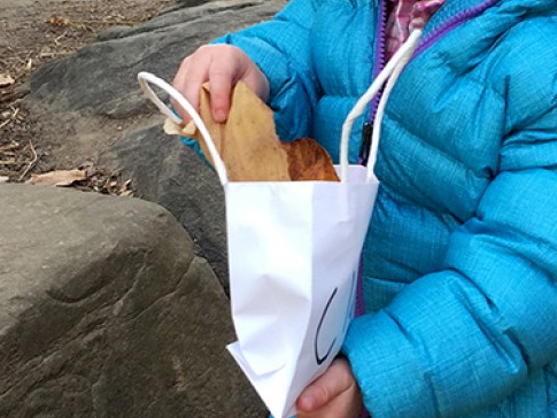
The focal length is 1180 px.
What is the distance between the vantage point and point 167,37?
2.81 meters

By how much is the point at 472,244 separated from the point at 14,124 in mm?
1842

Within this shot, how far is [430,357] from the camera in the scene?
44.1 inches

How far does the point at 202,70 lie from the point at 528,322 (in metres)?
0.53

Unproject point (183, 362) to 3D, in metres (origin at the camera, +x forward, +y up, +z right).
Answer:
(1.89, -0.24, -0.15)

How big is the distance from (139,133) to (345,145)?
4.79 ft

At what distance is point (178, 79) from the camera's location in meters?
1.43

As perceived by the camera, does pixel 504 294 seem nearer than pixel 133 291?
Yes

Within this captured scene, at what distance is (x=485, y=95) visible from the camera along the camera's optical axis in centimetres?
124

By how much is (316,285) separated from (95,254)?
78 cm

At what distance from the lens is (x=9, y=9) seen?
3.81 metres

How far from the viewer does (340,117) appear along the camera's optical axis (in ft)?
4.86

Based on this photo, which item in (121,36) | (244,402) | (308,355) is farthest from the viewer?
(121,36)

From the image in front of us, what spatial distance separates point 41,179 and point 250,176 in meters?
1.37

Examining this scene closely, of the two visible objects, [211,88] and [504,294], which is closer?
[504,294]

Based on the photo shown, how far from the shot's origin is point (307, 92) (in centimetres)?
156

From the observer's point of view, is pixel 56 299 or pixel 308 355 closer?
pixel 308 355

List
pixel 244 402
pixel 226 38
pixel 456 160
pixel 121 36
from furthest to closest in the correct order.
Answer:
pixel 121 36, pixel 244 402, pixel 226 38, pixel 456 160

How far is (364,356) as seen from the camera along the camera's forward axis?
1.13 m

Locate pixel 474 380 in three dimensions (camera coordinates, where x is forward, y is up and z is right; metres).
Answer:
(1.13, -0.16, 0.19)

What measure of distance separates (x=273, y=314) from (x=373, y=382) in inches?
5.8

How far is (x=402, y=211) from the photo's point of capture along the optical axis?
1.39 metres

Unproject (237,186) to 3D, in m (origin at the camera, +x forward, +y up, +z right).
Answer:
(1.01, 0.02, -0.04)
